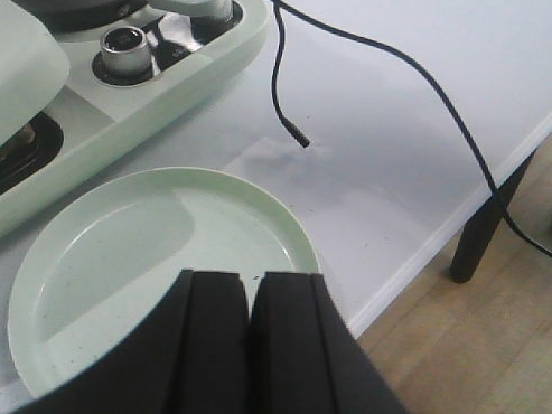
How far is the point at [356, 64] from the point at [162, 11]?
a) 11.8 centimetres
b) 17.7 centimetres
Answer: b
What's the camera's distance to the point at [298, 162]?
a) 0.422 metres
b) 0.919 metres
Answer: a
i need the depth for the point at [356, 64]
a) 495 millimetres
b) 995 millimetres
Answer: a
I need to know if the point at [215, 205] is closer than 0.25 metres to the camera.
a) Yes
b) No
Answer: b
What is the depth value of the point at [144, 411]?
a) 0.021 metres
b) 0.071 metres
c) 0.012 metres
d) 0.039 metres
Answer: b
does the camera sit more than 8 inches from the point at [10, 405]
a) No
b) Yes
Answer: b
